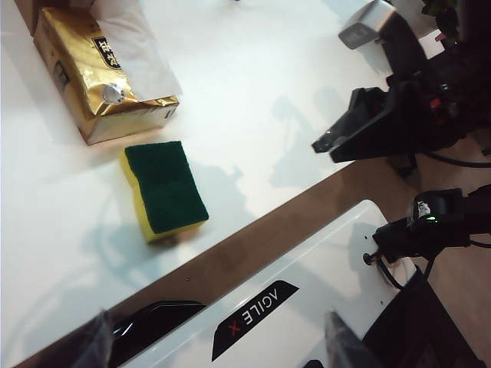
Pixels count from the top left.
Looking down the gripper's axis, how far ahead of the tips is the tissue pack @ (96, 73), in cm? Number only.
30.2
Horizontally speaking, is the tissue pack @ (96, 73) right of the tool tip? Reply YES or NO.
NO
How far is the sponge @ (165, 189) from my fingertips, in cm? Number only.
30.9
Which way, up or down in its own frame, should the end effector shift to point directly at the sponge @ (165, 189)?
down
